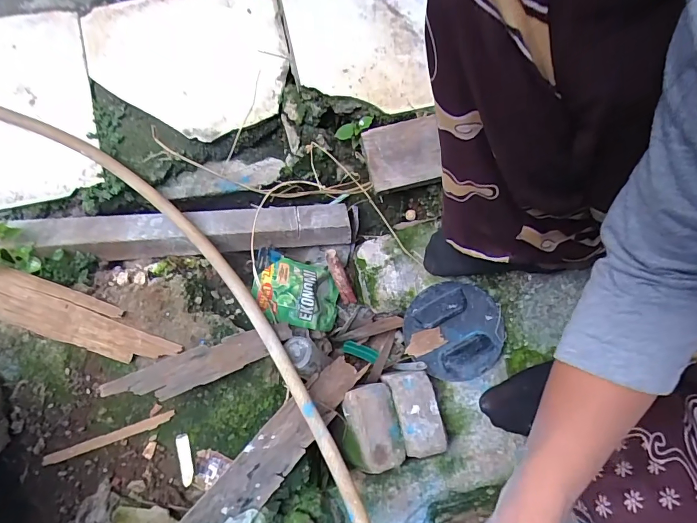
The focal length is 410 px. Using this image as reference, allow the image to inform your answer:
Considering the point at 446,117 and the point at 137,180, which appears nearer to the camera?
the point at 446,117

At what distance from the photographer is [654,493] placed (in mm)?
330

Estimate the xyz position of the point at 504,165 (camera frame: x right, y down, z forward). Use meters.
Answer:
(0.120, -0.074, 0.316)

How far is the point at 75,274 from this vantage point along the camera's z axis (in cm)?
56.8

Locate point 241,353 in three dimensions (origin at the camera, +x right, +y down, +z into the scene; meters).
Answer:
(-0.139, 0.120, 0.533)

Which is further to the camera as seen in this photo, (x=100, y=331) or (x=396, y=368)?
(x=396, y=368)

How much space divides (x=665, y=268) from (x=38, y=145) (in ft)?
2.451

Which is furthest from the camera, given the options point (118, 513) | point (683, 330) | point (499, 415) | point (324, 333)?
point (324, 333)

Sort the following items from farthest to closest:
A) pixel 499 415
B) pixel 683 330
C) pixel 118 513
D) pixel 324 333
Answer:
pixel 324 333
pixel 499 415
pixel 118 513
pixel 683 330

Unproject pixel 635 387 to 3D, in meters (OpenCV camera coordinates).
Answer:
(0.211, 0.093, 0.302)

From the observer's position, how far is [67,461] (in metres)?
0.498

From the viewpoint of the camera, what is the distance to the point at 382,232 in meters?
0.654

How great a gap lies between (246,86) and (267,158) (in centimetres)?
10.4

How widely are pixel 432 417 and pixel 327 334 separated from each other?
0.212m

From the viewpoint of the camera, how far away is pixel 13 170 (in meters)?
0.580

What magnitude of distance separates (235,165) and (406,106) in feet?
0.880

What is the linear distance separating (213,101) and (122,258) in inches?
10.36

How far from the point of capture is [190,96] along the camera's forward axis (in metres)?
0.613

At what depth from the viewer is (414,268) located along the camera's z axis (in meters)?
0.610

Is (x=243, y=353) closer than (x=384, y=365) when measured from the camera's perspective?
Yes

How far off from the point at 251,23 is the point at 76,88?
0.903 feet

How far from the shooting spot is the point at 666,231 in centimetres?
27.0

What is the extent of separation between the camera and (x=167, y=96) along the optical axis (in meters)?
0.610
